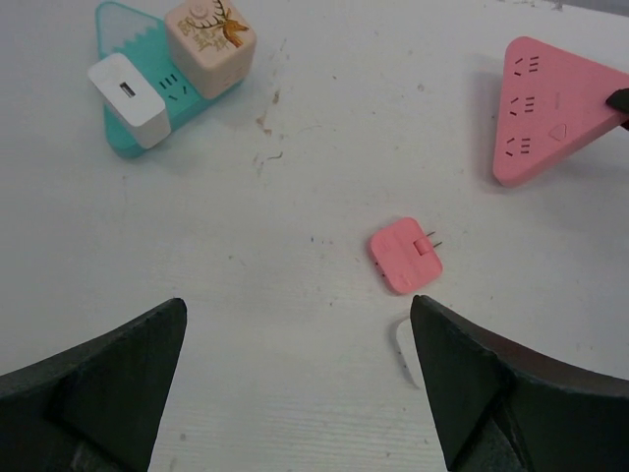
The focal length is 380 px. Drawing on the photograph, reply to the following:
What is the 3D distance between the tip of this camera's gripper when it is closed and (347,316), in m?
0.213

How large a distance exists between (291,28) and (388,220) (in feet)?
0.781

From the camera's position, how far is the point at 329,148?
390 mm

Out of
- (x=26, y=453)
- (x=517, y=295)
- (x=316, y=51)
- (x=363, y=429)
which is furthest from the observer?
(x=316, y=51)

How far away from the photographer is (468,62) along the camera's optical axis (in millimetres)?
442

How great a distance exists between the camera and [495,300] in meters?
0.379

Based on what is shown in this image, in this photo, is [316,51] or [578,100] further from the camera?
[316,51]

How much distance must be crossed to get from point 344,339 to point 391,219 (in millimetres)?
126

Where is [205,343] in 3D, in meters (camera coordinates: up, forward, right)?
(-0.090, 0.330, -0.099)

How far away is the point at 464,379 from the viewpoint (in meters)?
0.098

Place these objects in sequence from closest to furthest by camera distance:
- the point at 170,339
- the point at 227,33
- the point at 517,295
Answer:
1. the point at 170,339
2. the point at 227,33
3. the point at 517,295

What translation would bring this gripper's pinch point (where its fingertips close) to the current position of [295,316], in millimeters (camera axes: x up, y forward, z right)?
(-45, 198, -15)

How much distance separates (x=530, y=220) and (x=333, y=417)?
0.285 metres

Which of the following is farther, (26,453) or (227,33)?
(227,33)

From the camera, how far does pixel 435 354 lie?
12.0 cm

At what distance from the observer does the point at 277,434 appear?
0.321 m

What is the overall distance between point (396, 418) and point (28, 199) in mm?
380

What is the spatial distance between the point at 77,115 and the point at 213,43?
163mm

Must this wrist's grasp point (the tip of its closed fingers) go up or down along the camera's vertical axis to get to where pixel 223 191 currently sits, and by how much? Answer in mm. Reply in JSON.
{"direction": "up", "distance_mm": 70}

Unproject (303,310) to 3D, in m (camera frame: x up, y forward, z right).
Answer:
(-0.064, 0.348, -0.016)

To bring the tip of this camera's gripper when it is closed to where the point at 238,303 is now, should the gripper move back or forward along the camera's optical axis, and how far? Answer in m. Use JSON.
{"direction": "forward", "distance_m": 0.193}

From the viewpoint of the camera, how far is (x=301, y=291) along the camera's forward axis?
1.156 feet

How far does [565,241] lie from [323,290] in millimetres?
268

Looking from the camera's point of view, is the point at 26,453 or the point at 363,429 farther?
the point at 363,429

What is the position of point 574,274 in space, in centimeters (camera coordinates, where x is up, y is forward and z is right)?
(-3.7, 39.9, 26.7)

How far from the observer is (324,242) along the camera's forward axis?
0.367 m

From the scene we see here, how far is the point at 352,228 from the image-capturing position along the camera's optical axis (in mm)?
374
